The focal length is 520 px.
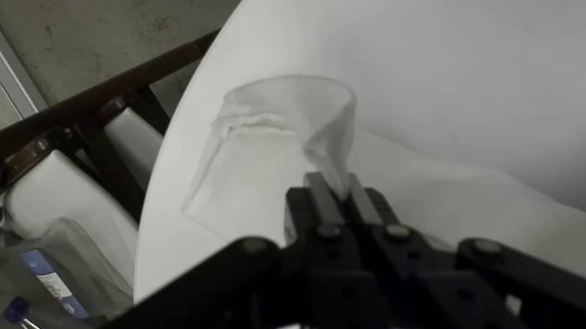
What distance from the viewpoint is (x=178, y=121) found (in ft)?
1.157

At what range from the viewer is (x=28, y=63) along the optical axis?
137.7cm

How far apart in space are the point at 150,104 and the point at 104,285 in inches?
11.53

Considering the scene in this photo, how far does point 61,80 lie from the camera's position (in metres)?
1.354

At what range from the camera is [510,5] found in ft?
0.859

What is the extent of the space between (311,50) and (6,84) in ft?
4.469

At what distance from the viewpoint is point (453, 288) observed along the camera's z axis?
0.105 metres

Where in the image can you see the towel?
[307, 96]

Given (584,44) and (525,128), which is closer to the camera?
(584,44)

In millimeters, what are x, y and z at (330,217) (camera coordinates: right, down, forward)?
(10, 14, 141)

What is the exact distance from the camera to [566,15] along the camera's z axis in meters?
0.256

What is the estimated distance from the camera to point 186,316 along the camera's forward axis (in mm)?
97

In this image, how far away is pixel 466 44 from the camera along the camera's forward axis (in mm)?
275

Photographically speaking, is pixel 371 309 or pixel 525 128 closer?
pixel 371 309

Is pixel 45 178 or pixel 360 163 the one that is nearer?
pixel 360 163

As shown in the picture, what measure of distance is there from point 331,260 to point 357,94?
0.195 meters

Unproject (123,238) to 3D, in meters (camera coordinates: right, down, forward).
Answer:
(-0.211, 0.093, 0.634)

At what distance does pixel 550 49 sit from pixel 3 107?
1.558 meters
